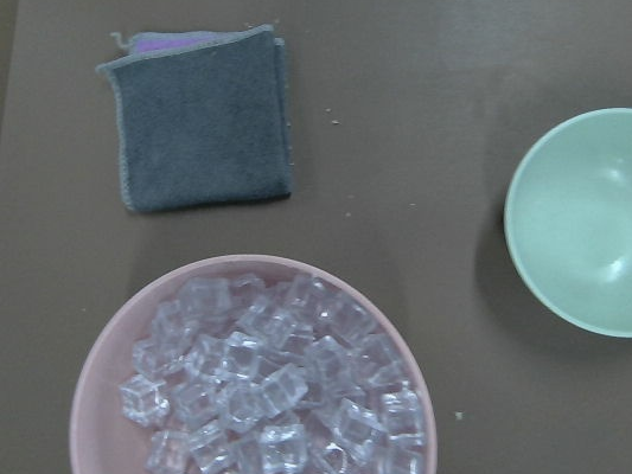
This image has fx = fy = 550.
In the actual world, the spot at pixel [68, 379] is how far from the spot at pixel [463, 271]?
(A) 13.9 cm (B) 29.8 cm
(B)
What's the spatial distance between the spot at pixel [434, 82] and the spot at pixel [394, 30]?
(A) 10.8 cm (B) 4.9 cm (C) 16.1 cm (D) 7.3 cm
(B)
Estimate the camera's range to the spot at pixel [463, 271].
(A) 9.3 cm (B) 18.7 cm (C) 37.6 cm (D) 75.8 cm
(C)
